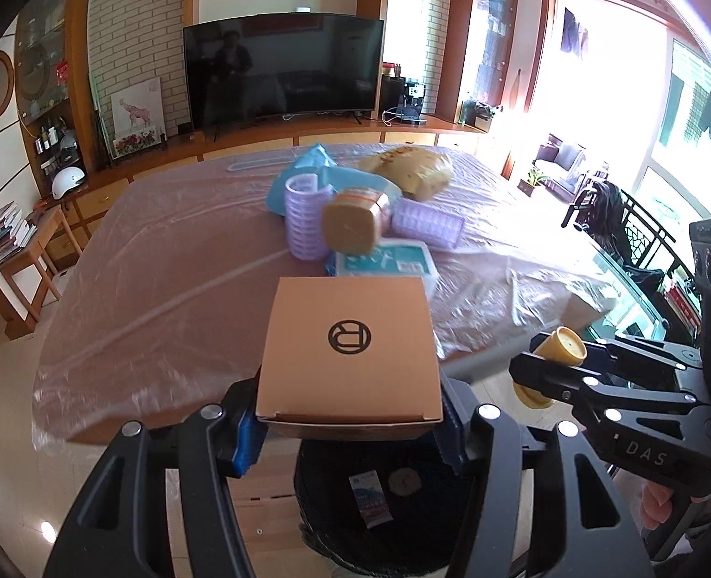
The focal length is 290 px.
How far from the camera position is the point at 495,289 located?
0.829 feet

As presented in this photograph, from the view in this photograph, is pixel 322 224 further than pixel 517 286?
No

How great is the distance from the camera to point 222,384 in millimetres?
168

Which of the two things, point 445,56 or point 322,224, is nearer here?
point 322,224

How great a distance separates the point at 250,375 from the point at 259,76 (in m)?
1.83

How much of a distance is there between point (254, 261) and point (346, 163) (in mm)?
261

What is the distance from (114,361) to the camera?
161 mm

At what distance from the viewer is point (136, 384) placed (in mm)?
154

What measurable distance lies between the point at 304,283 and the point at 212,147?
166.3cm

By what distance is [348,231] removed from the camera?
8.52 inches

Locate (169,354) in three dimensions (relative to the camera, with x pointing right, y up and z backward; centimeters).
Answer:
(-13.8, -4.9, -17.6)

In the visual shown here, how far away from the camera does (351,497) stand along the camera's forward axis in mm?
367

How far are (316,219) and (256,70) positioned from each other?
172.5 cm

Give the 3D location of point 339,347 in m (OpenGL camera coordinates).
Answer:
(-0.005, -0.019, -0.092)

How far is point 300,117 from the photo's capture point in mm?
1732

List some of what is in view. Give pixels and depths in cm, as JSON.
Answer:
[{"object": "small printed packet", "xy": [371, 499], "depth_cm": 36.9}, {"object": "black trash bin", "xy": [398, 511], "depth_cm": 35.8}, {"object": "brown cardboard box", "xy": [349, 349], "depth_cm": 9.2}, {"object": "bench", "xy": [166, 284], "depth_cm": 22.3}]

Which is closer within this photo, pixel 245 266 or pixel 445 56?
pixel 245 266

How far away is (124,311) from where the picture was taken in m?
0.20
